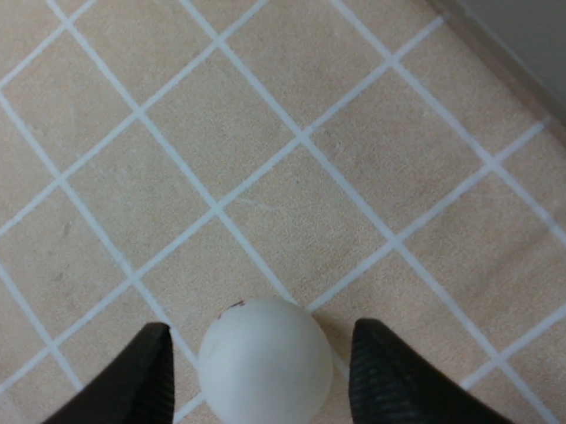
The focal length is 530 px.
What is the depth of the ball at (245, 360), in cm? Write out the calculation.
Physical size ~ 3.8 cm
Edges: (198, 360), (332, 360)
Apparent size = 332 - 198 = 134 px
Depth = focal length * physical size / apparent size = 530 * 3.8 / 134 = 15.0 cm
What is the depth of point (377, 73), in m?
0.183
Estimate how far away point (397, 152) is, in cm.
17.9
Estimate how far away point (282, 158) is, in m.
0.187
